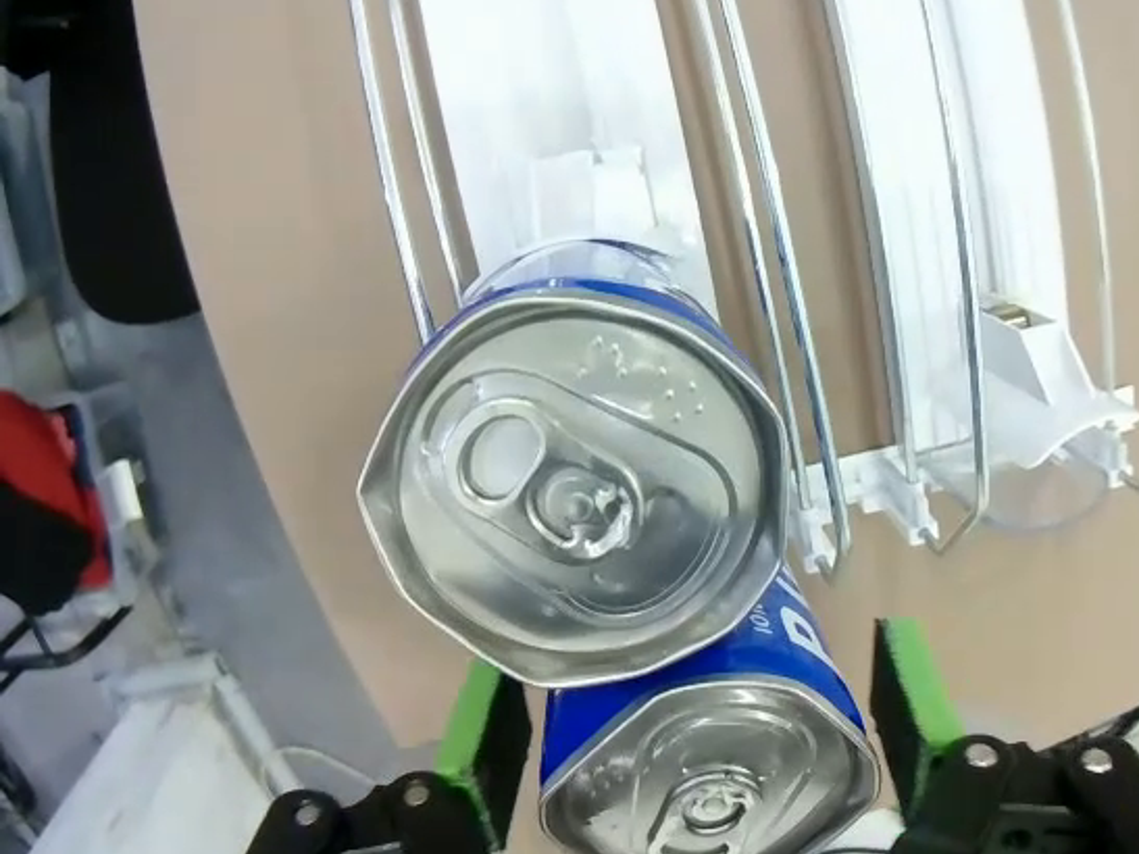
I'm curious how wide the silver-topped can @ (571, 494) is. 5.1 centimeters
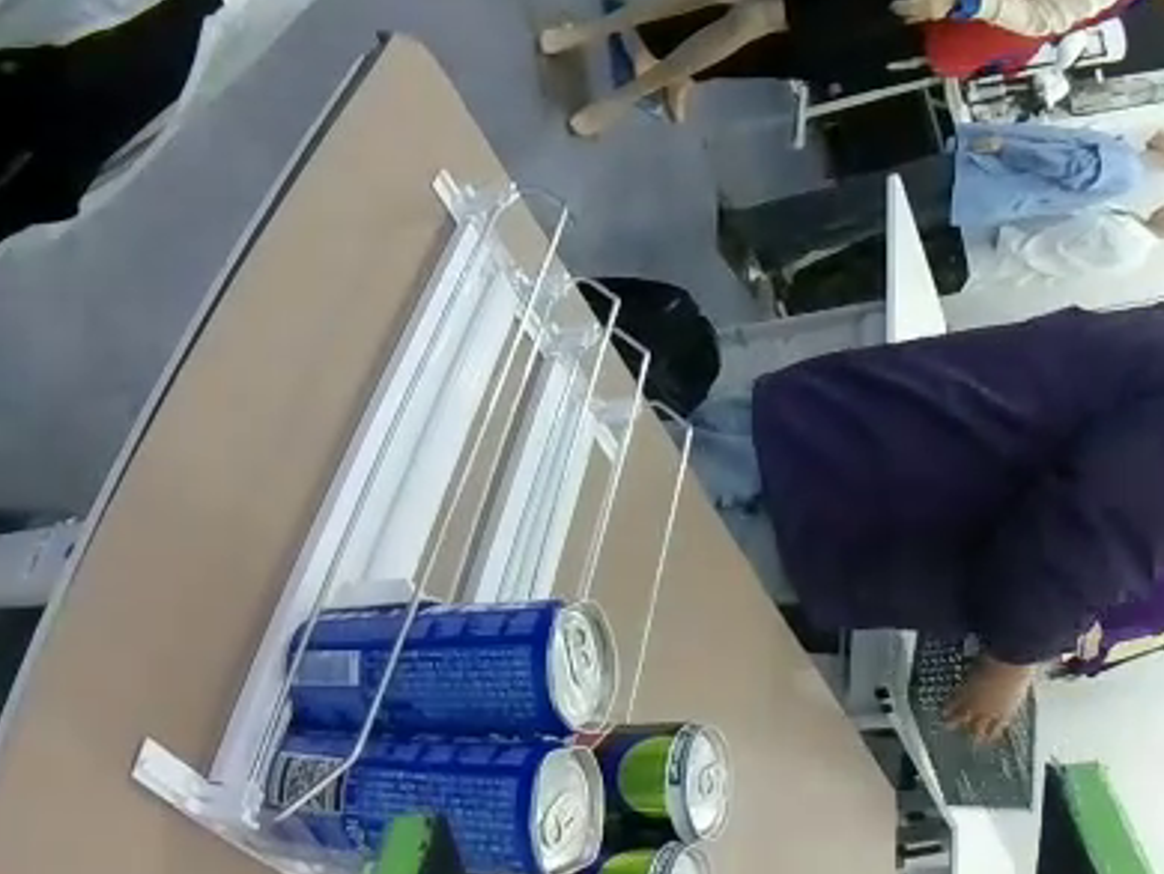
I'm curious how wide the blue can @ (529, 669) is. 4.9 centimeters
